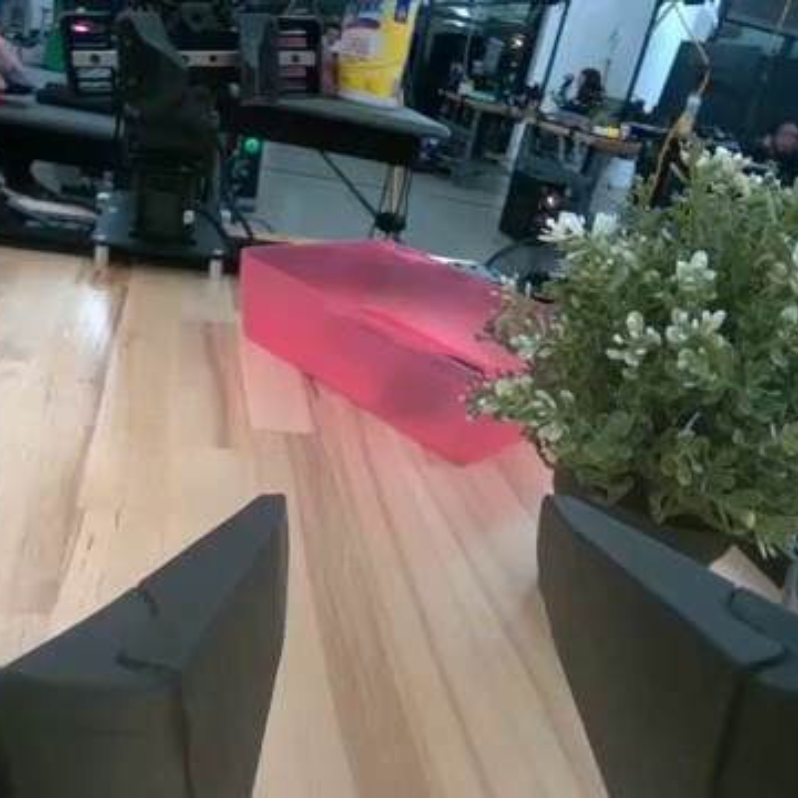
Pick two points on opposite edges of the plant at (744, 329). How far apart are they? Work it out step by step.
Actual size ≈ 12.7 cm
Edge pixels: (696, 518), (781, 187)
Apparent size = √((781 − 696)² + (518 − 187)²) = 342 px
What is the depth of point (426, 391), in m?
0.469
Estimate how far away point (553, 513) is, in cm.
10.1
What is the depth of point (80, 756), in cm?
3.9
